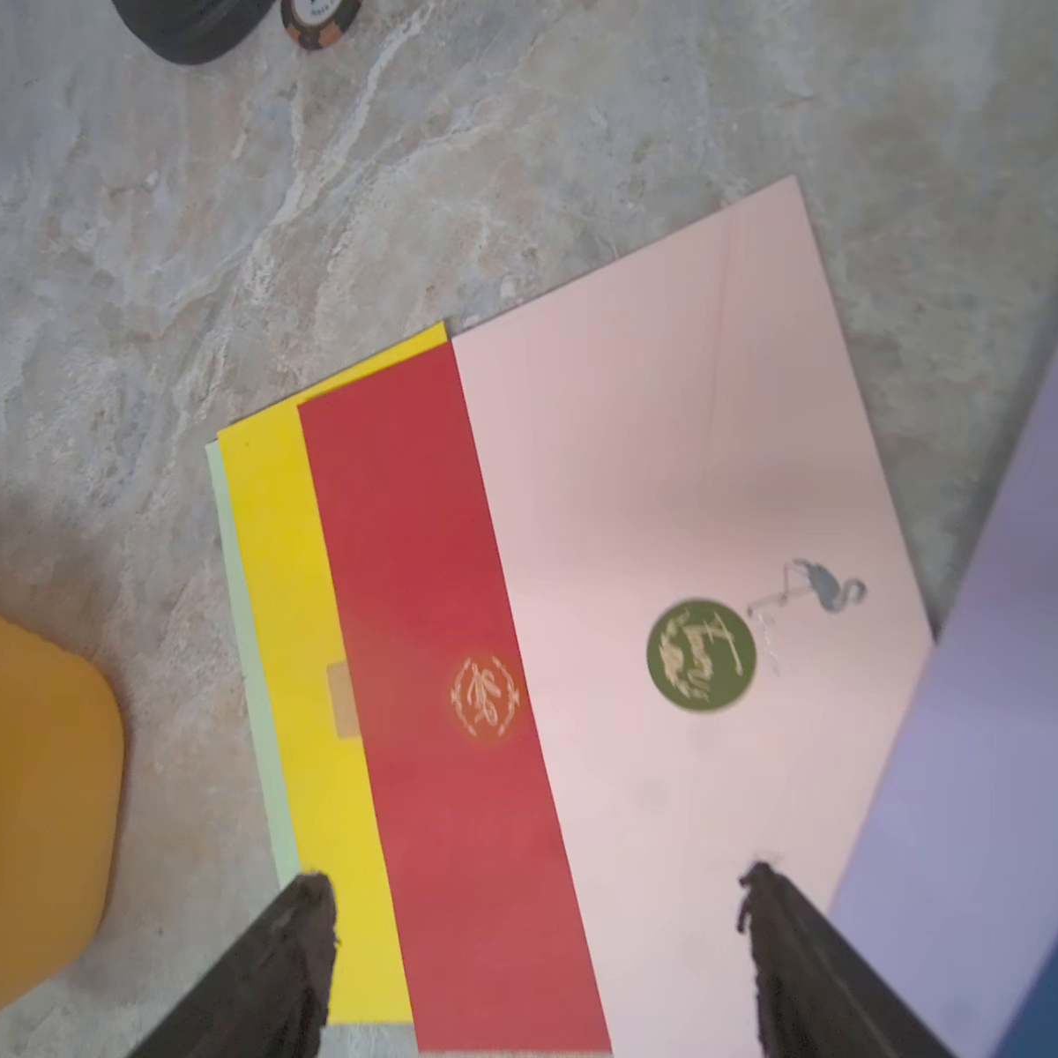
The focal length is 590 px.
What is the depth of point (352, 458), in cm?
22.7
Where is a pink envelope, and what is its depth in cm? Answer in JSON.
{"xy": [675, 478], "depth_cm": 17.9}
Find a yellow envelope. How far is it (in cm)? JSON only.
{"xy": [274, 548], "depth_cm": 24.3}
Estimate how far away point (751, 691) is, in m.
0.171
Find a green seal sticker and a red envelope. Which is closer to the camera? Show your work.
Green seal sticker: pixel (702, 654), depth ≈ 17.6 cm
Red envelope: pixel (446, 588), depth ≈ 21.1 cm
Depths: 17.6 < 21.1
Closer: green seal sticker
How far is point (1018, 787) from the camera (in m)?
0.146
